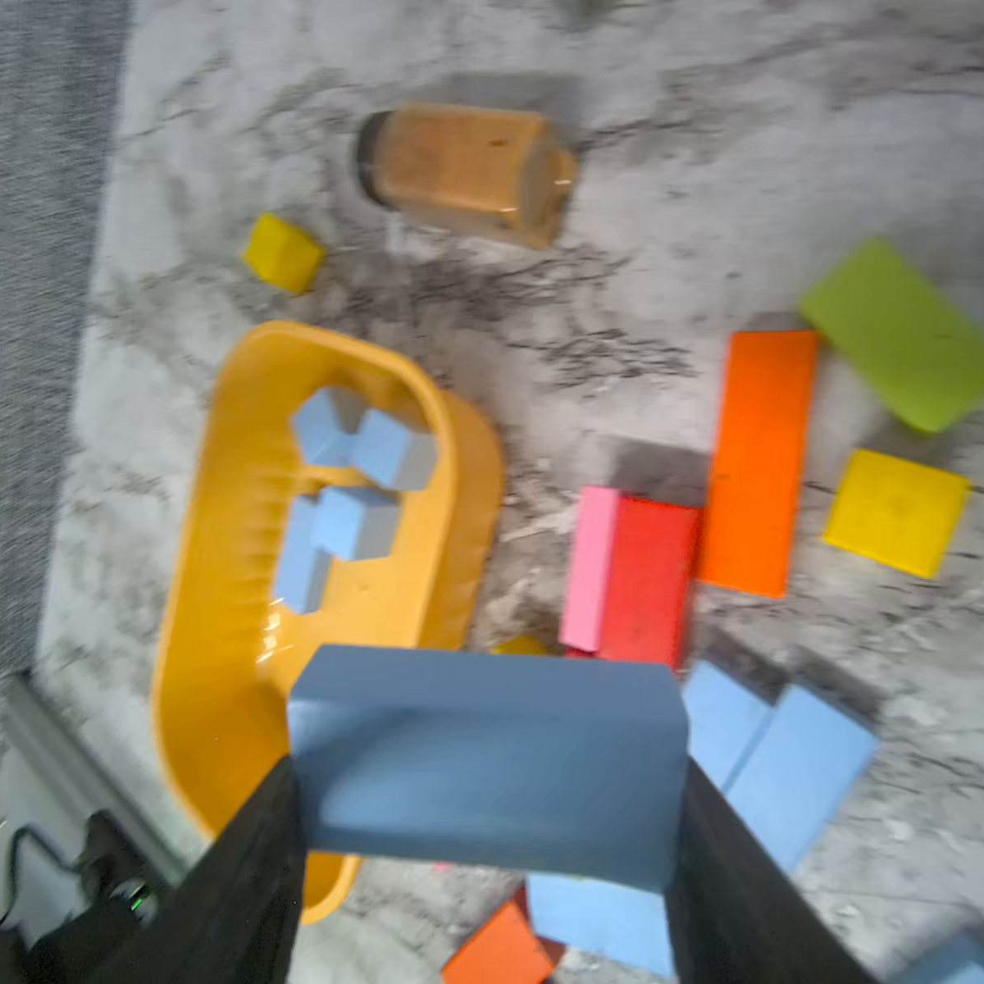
> What is the distance between the camera and the blue block at (x=515, y=763) (centimetres)? Leave out the unit.
8.6
> What's nearer the camera in this picture, the green block at (x=930, y=363) or the yellow tray at (x=236, y=653)?
green block
> Range to the yellow cube at (x=897, y=500) (centimetres)? Leave out the unit.
16.7
> How long is the blue block at (x=515, y=763) in actual size (centimetres)? Leave out the unit.
6.2
